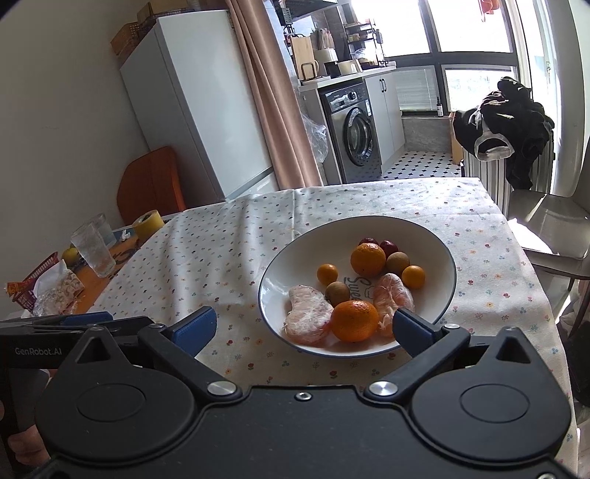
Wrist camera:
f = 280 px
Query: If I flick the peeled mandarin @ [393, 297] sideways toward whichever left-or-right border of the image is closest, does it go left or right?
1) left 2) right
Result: 2)
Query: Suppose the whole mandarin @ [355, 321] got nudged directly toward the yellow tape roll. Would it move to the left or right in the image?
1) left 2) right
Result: 1)
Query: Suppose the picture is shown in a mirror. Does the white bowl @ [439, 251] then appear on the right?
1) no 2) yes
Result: 1)
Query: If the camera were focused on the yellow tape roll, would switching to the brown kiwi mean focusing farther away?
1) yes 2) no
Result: 2)
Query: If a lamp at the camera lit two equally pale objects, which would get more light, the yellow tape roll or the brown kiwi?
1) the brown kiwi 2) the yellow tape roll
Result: 1)
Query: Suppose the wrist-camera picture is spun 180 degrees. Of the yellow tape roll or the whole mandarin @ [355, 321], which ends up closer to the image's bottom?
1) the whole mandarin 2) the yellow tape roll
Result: 2)
